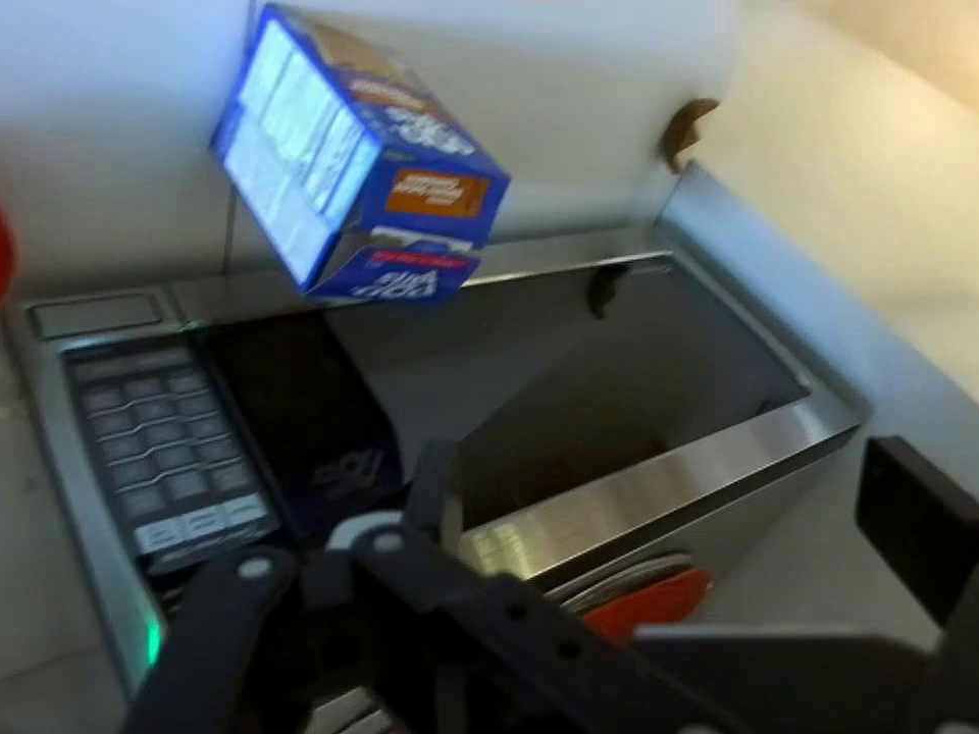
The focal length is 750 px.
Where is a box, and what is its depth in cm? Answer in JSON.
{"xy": [371, 185], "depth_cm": 34.7}
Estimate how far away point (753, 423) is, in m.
0.555
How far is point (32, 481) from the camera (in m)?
0.564
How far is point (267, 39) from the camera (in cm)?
39.9
